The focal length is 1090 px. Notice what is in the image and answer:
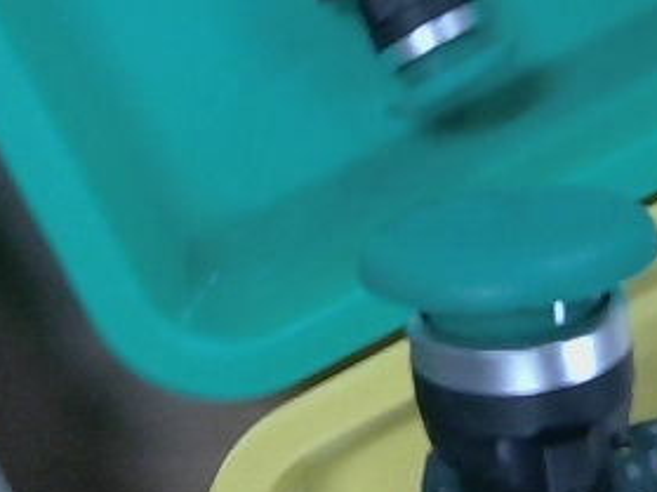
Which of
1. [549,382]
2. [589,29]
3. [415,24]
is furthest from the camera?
[589,29]

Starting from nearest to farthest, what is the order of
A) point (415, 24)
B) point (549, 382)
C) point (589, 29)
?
point (549, 382), point (415, 24), point (589, 29)

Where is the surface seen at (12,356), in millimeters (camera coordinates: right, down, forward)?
(-84, 29, 308)

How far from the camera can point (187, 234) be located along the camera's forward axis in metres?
0.305

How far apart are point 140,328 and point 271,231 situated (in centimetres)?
4.7

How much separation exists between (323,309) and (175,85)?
0.244 ft

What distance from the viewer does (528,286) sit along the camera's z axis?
0.446 feet

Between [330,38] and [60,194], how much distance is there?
8.2 cm

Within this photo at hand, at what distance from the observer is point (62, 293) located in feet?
1.008

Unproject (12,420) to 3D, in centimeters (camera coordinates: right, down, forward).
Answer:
(-8.4, 4.7, 31.1)

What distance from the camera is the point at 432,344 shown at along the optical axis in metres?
0.144

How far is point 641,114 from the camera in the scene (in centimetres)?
29.2

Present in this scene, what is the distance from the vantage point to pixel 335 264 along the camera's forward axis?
29.5 cm

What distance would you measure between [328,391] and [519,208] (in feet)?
0.444

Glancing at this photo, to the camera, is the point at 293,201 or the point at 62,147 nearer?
the point at 62,147

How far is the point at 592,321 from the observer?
0.142 m

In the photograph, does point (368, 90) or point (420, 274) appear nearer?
point (420, 274)

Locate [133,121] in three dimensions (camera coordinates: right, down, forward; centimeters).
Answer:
(-5.2, -3.4, 30.1)

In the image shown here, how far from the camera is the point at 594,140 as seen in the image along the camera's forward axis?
11.42 inches

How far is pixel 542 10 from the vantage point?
30.0cm

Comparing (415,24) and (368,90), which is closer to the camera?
(415,24)

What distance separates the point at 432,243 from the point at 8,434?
198 millimetres

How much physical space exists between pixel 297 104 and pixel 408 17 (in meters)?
0.046
